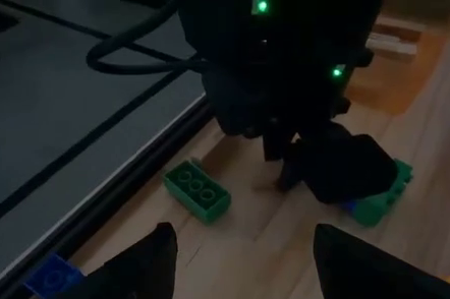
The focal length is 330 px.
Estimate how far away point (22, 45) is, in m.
2.25
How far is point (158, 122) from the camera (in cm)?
166.2
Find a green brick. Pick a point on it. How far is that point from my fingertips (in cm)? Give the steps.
Where the fingertips would meet: at (250, 242), depth ~ 11.0 cm
Green brick: at (189, 183), depth ~ 32.0 cm
Ahead = object depth - fingertip depth = 32.0 - 11.0 = 21.0 cm
Right of the fingertips ~ -3.9 cm
Down from the fingertips ~ -2.0 cm
Distance = sqrt(ahead**2 + right**2 + down**2) = sqrt(21.0**2 + (-3.9)**2 + (-2.0)**2) = 21.5 cm
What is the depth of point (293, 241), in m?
0.30
